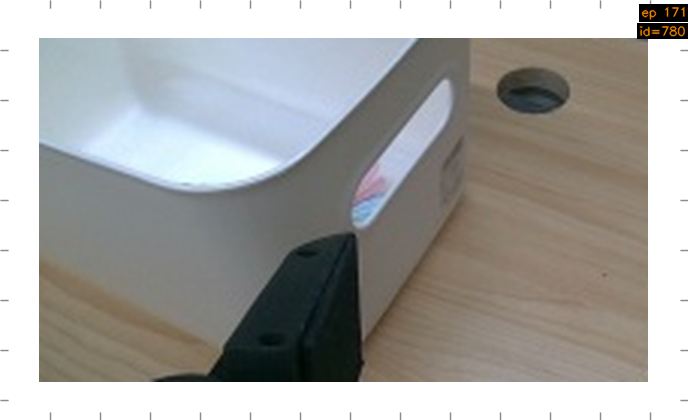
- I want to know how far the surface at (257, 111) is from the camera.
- Around 45.3 cm.
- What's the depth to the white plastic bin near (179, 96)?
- The depth is 47.4 cm.
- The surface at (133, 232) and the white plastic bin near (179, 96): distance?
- Somewhere around 22.8 cm.
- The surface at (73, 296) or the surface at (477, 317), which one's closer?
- Looks like the surface at (477, 317).
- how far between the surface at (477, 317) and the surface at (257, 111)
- I'd say 21.0 cm.
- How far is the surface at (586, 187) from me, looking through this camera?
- The camera is 37.9 cm from the surface at (586, 187).
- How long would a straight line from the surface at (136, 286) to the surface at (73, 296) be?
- Straight line: 8.0 cm.
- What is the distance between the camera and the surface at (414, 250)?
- 33.3 cm, roughly.
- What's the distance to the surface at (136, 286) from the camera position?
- Roughly 32.6 cm.
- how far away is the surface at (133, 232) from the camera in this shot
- That's 26.4 cm.
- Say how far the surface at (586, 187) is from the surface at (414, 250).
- Estimated: 12.4 cm.
